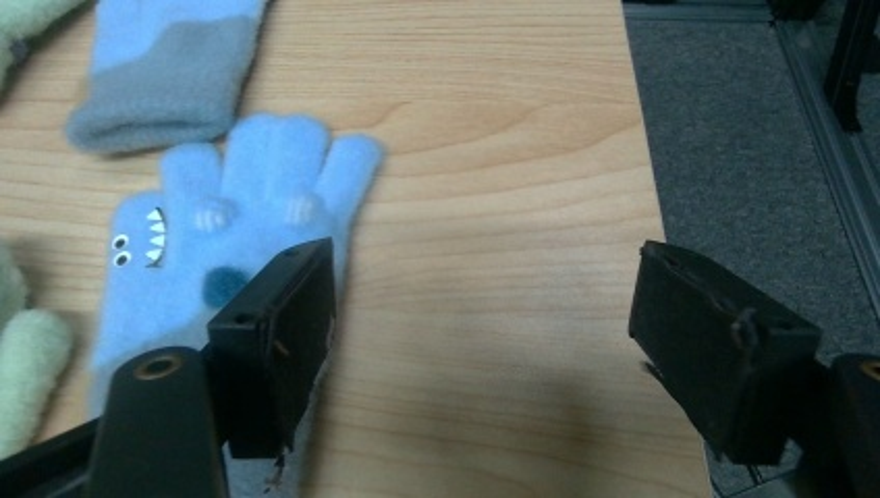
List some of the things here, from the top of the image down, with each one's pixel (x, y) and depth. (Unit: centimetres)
blue glove: [162, 73], 16.6 cm
blue glove: [179, 252], 13.9 cm

